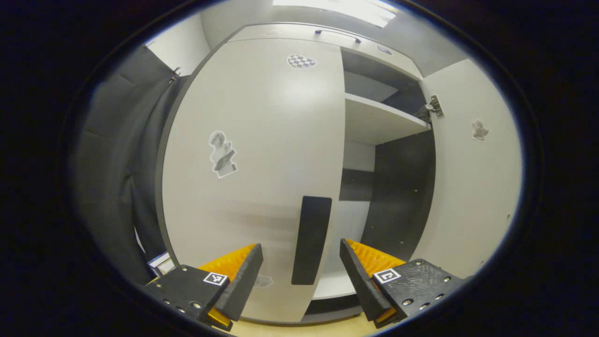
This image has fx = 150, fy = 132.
Distance of the figure sticker near (222, 154) from the lens in centimeters? Roughly is fine. Spell it out.
Answer:
seventeen centimetres
Depth of the white shelf near (378, 124) from the viewer in centimeters? Roughly is fine. Spell it out.
Answer:
thirty-one centimetres
So how far away from us is the checkered sticker near (302, 61) in this picture in centimeters? Roughly is fine. Spell it out.
Answer:
nineteen centimetres
Depth of the dark side panel near (398, 196) from the viewer in centimeters? Roughly is fine. Spell it out.
Answer:
thirty-five centimetres
Find the depth of the point at (332, 124). Answer in centimeters. Roughly is fine. Spell it out.
Answer:
eighteen centimetres
What's the additional depth of the point at (352, 76) compared with the point at (270, 241) in centimeters? Roughly is fine. Spell it out.
Answer:
fourteen centimetres
Measured from the camera, is the point at (292, 135) farther than the point at (297, 251)?
Answer:
yep
distance from camera to the point at (217, 245) in centimeters? Roughly is fine. Spell it out.
Answer:
sixteen centimetres
